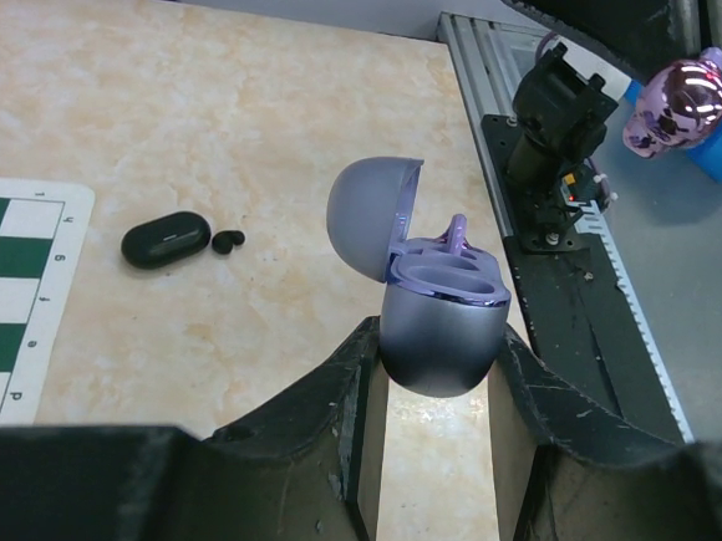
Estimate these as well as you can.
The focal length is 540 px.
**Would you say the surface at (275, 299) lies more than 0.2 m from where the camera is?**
Yep.

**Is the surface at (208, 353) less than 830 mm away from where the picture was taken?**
Yep.

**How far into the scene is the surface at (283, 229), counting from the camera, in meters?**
0.498 m.

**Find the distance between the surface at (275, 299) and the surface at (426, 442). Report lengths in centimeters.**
16.7 cm.

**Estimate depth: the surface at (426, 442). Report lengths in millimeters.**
407 mm.

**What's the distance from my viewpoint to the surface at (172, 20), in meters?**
0.635 m.

